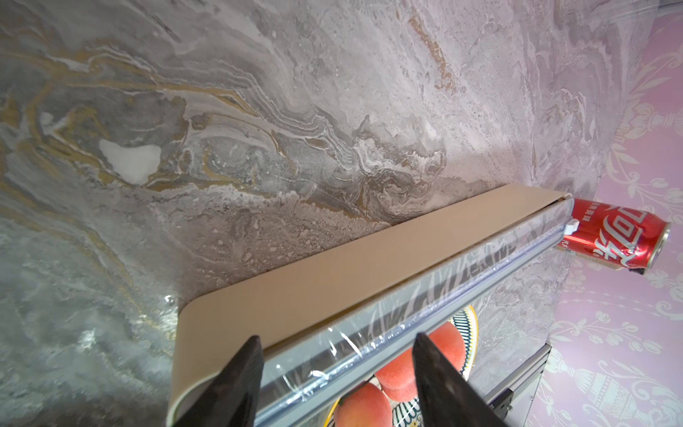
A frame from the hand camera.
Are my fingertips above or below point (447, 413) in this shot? Above
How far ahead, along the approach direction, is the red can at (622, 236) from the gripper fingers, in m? 0.166 meters
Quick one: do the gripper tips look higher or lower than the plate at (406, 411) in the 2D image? Higher
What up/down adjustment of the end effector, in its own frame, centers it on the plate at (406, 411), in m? Down by 0.238 meters
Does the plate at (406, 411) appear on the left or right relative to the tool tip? Right
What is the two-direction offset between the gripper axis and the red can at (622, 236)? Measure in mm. Right by 321 millimeters, down by 59 millimeters
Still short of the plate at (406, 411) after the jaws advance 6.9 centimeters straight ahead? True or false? True
